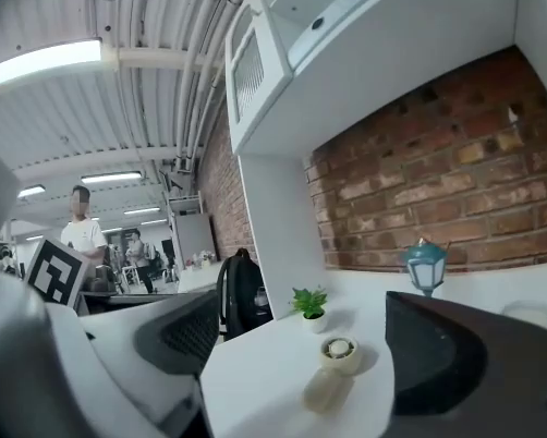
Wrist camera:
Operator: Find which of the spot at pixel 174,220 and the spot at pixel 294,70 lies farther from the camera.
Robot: the spot at pixel 174,220
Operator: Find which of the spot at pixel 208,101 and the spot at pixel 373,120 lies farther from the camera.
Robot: the spot at pixel 208,101
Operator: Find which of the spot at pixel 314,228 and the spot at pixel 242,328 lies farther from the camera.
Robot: the spot at pixel 242,328
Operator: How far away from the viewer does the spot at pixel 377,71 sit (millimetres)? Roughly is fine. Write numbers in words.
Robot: two hundred four millimetres
